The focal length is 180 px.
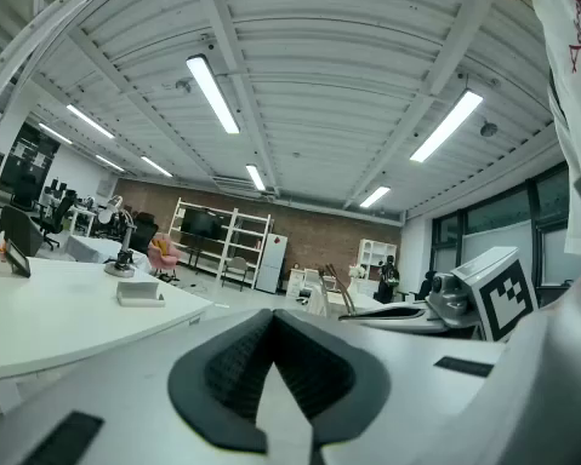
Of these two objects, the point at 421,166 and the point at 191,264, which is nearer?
the point at 421,166

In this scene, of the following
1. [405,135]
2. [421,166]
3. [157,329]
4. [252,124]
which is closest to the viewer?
[157,329]

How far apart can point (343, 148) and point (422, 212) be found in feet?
9.58

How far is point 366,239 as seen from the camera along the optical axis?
4986 mm

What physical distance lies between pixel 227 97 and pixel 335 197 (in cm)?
363.7

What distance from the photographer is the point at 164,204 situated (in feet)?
15.88

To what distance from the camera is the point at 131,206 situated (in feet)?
15.28

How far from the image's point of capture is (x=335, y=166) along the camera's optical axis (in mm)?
3376

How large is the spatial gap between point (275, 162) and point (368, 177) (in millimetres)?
1870

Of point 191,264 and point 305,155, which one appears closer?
point 305,155

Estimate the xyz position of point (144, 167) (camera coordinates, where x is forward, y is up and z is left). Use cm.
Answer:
(427.5, 189.5, 434.3)

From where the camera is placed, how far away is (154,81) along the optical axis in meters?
1.63

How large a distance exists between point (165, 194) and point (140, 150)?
61.72 inches

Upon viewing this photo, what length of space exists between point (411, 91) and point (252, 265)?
447.8 centimetres

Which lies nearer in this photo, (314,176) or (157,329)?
(157,329)

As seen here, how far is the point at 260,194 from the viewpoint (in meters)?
4.84

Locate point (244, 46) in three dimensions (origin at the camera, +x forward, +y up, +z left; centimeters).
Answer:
(123.8, 182.8, 41.0)

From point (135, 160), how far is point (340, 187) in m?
5.75

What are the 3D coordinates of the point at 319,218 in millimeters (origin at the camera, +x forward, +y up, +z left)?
(5015, 379, -803)

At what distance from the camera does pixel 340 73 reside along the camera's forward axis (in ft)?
4.75

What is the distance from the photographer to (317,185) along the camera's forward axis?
4433 millimetres

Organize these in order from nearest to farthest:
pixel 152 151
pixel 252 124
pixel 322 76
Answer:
1. pixel 322 76
2. pixel 252 124
3. pixel 152 151

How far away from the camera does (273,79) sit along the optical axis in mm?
1642
